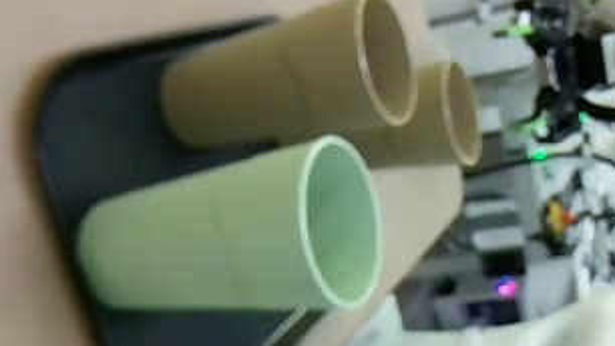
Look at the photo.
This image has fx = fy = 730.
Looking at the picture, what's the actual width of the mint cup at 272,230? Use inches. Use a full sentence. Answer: A gripper closing on the mint cup at 272,230 needs an opening of about 2.8 in.
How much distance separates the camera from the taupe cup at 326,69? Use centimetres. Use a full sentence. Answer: The distance from the camera to the taupe cup at 326,69 is 41.4 cm.
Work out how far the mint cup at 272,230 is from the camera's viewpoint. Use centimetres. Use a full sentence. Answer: The mint cup at 272,230 sits 33.1 cm from the camera.
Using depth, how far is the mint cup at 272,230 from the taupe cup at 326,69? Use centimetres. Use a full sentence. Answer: The distance from the mint cup at 272,230 to the taupe cup at 326,69 is 12.7 cm.
